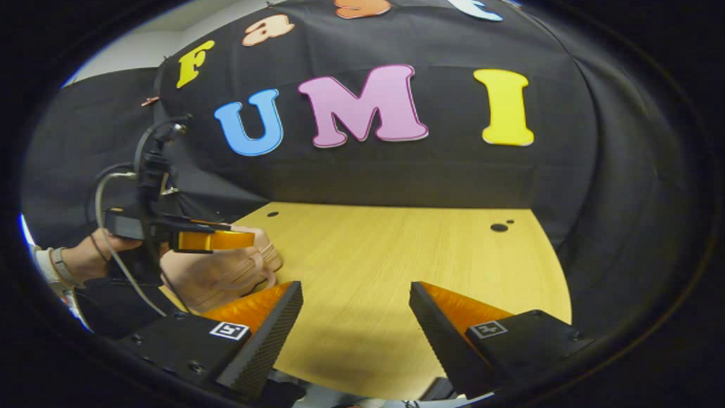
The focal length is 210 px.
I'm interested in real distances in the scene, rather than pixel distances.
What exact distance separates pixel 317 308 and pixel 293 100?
2.315 feet

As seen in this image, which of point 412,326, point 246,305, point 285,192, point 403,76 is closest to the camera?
point 246,305

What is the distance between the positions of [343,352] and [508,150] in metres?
0.727

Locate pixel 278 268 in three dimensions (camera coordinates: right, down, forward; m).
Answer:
(-0.228, 0.200, 0.528)

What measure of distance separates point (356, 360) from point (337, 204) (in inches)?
26.58

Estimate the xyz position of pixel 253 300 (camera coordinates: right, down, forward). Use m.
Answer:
(-0.066, 0.067, 0.104)

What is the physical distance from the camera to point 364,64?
0.498 metres

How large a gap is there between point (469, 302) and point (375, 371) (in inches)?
10.39

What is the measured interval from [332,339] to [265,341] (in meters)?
0.311

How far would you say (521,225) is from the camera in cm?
53.4

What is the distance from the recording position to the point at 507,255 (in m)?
0.435

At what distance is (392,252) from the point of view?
0.539m

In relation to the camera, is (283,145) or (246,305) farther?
(283,145)

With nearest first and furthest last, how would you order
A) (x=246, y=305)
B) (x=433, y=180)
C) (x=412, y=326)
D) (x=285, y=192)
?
1. (x=246, y=305)
2. (x=412, y=326)
3. (x=433, y=180)
4. (x=285, y=192)

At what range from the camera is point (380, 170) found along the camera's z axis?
2.301 ft

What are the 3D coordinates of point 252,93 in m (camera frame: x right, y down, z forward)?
(-0.409, -0.491, 0.614)

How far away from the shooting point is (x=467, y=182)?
63.1 cm

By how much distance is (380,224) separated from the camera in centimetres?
68.1

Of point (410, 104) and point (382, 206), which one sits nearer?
point (410, 104)

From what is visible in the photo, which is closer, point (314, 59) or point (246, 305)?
point (246, 305)

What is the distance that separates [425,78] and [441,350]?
65.4cm

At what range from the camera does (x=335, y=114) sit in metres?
0.617

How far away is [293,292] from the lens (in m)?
0.124
